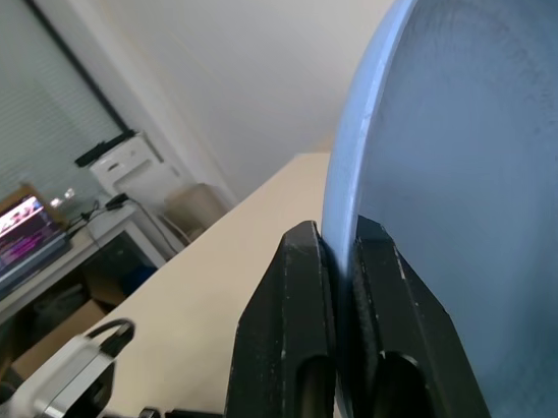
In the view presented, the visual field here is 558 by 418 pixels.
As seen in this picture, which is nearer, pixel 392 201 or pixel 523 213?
pixel 392 201

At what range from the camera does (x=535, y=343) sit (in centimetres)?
16.4

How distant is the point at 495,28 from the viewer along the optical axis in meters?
0.141

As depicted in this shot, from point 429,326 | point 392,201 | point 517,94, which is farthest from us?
point 517,94

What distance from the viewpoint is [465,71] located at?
13.7 centimetres

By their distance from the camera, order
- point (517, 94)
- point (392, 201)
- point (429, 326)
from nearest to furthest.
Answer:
point (429, 326) < point (392, 201) < point (517, 94)

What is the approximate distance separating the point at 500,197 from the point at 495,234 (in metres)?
0.015

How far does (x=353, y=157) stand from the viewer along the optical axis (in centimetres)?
7.6

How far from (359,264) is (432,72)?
0.270 feet

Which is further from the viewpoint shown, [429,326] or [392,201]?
[392,201]

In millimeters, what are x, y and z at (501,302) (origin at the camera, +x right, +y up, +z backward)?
(88, -37, -157)

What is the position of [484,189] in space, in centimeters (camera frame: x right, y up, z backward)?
(7.7, 0.7, -14.8)

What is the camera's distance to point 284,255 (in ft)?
0.241

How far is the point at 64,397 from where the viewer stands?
7.79 inches

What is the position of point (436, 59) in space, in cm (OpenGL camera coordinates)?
(5.0, 4.7, -12.4)

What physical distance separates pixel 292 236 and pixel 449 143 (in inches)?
3.26

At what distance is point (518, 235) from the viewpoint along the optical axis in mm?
165

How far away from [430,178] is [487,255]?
0.158 feet

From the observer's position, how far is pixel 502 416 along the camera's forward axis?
145 millimetres

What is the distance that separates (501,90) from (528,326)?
0.099 meters

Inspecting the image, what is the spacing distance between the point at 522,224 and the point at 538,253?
0.018 metres

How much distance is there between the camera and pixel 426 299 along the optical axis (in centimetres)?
6.6
